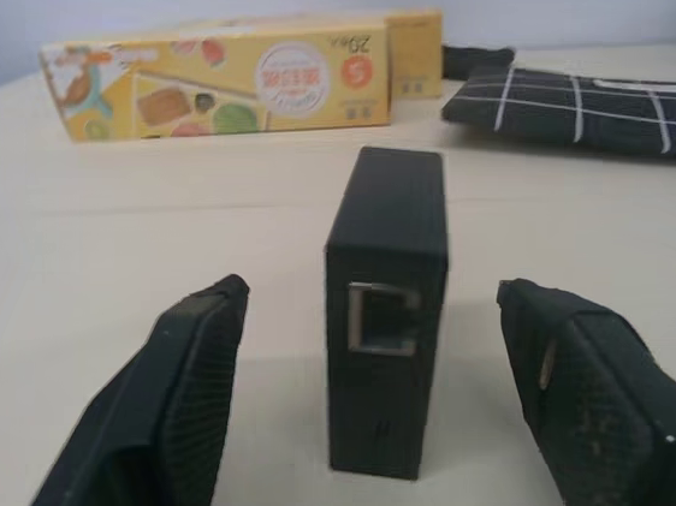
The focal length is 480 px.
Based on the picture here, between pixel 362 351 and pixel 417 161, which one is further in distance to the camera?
pixel 417 161

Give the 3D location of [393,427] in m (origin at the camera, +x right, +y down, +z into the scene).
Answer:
(0.010, 0.032, 0.088)

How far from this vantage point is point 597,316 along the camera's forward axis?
7.3 centimetres

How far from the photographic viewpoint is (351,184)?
98mm

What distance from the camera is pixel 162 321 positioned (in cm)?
7.7

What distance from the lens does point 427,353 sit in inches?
3.19

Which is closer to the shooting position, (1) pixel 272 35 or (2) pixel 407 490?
(2) pixel 407 490

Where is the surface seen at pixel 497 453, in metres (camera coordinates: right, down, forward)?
(0.032, 0.041, 0.095)

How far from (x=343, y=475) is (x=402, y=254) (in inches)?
1.98

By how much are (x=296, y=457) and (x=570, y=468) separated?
0.170 ft

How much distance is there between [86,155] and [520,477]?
284mm

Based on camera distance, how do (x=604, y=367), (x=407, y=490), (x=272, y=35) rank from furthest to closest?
(x=272, y=35) → (x=407, y=490) → (x=604, y=367)

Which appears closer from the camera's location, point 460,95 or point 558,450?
point 558,450

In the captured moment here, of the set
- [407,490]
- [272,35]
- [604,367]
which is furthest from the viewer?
[272,35]

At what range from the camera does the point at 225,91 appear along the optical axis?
26.6 centimetres

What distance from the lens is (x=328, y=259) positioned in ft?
0.254

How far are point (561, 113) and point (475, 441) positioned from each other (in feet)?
0.604

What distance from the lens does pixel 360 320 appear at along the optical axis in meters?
0.081

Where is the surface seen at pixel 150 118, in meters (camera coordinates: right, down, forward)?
(-0.108, -0.078, 0.273)

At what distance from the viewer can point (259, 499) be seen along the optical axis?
0.291 feet

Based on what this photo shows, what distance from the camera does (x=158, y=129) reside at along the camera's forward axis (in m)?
0.276

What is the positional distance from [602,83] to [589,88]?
2.2 centimetres
